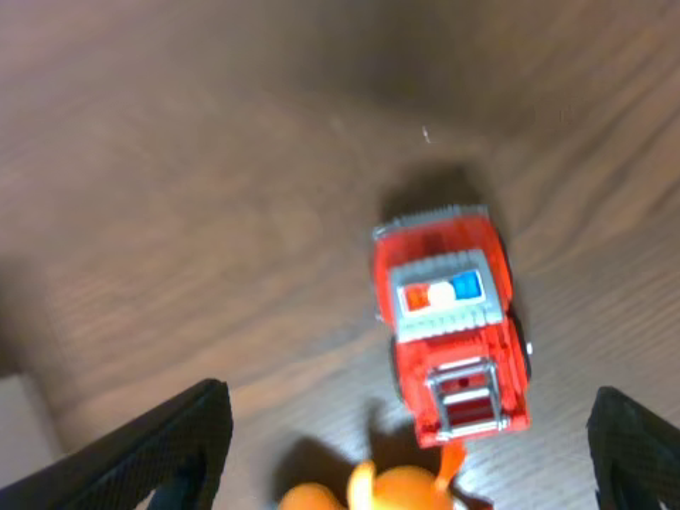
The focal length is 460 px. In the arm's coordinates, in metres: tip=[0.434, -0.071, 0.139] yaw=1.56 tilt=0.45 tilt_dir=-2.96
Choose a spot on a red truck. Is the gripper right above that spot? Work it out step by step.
Red truck: at (441, 264)
Going straight down, the gripper lands at: (424, 346)
Gap right in the image ≈ 0.007 m
Gap up in the image ≈ 0.032 m
Image right, in the arm's axes = (cos(yaw), sin(yaw)) = (cos(1.56), sin(1.56)) = (0.011, 1.000)
Image up, in the arm's axes = (-sin(yaw), cos(yaw)) = (-1.000, 0.011)
Move = gap right × image right + gap up × image up = 0.007 × (0.011, 1.000) + 0.032 × (-1.000, 0.011) = (-0.032, 0.007) m
Target = tip + move = (0.434, -0.071) + (-0.032, 0.007) = (0.402, -0.064) m
Distance to move = √((-0.032)² + 0.007²) = 0.033 m
Lined up (within 0.02 m)? 0.033 ≥ 0.02, so no
